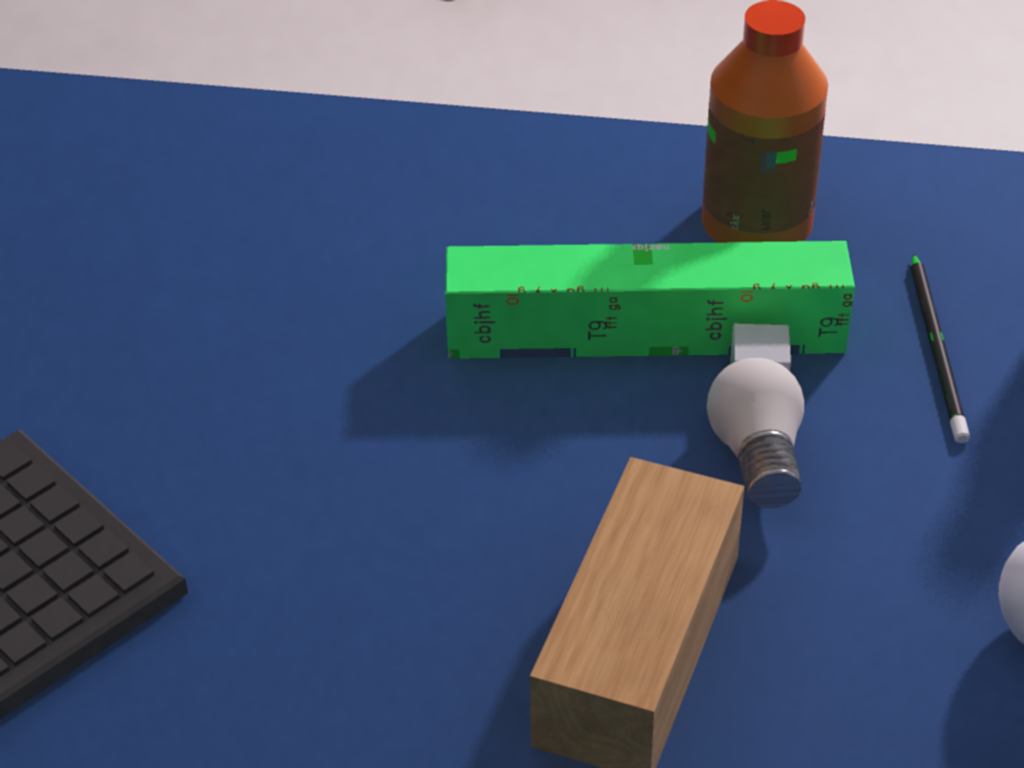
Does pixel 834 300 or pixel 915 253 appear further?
pixel 915 253

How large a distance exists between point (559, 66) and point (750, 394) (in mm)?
1357

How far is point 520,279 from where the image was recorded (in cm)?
100.6

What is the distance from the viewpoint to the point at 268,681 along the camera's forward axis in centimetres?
88.8

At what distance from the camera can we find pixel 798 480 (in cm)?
92.9

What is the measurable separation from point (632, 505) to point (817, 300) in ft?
0.57

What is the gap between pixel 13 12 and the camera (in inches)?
92.51

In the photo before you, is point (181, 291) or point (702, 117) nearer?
point (181, 291)

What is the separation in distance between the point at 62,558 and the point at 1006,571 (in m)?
0.41

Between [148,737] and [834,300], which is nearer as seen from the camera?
[148,737]

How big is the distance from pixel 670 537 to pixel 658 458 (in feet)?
0.34

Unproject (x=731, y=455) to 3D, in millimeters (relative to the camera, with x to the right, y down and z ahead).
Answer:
(104, 34, 981)

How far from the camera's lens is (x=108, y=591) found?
2.964 ft

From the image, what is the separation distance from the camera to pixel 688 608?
2.796 feet

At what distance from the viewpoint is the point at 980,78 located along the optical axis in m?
2.23

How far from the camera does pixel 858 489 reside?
964 mm

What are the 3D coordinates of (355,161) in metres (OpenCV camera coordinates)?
(-0.087, -0.123, 1.146)
